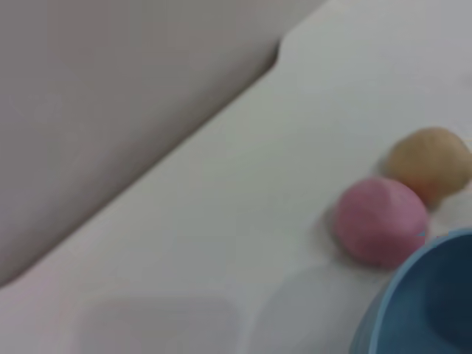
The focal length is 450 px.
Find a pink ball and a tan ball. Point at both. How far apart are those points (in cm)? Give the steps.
Pink ball: at (380, 217), depth ≈ 29.8 cm
Tan ball: at (430, 161), depth ≈ 32.4 cm
Difference in the image plane ≈ 5.8 cm
Depth difference = 32.4 - 29.8 = 2.6 cm
Total distance = √(difference in the image plane² + depth difference²) = √(5.8² + 2.6²) = 6.4 cm
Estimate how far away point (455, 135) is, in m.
0.334
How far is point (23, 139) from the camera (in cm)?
30.1
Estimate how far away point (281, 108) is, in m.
0.416
